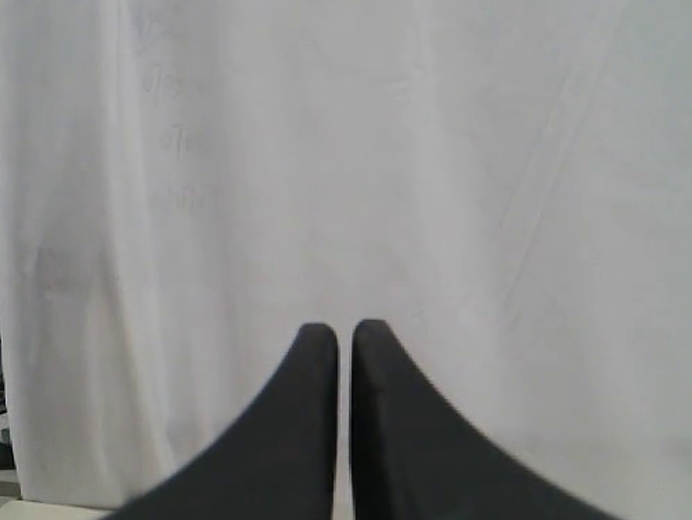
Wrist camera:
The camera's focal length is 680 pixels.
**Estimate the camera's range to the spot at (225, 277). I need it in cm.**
79.7

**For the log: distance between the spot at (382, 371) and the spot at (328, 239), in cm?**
65.3

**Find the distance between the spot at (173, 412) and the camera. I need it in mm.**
852

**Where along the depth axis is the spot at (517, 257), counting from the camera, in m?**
0.694

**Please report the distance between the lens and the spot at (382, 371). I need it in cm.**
9.8

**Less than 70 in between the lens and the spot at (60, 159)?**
yes

